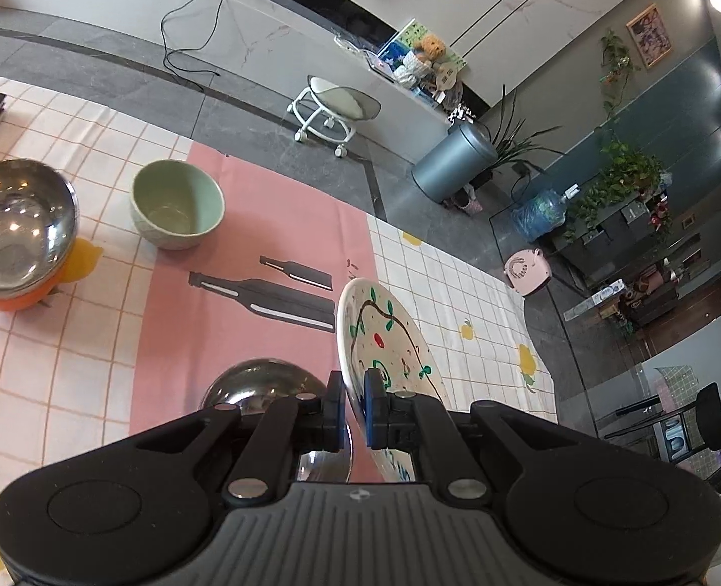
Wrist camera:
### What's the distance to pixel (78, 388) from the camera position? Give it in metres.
0.223 metres

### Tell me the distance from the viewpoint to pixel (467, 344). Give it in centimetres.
59.3 centimetres

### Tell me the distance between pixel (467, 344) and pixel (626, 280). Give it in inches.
155.6 inches

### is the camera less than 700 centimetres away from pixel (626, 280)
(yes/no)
yes

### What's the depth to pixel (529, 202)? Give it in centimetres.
248.4 centimetres

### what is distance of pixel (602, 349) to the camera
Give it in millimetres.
2885 millimetres

